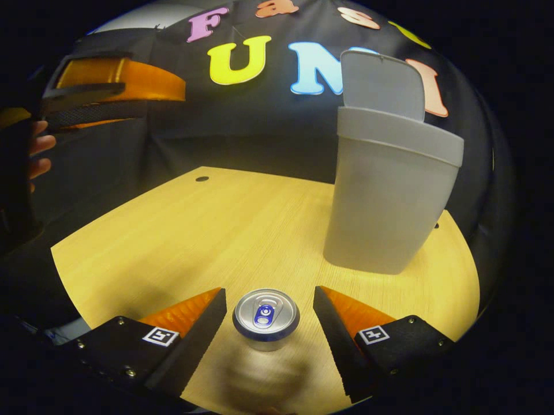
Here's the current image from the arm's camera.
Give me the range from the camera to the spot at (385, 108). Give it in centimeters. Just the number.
28.5
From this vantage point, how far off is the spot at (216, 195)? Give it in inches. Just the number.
22.0
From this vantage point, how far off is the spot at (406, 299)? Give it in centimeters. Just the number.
23.0
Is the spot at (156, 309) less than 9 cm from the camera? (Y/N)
N
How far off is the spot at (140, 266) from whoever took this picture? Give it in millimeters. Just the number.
283
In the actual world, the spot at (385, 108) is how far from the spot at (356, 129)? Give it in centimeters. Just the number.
21.7
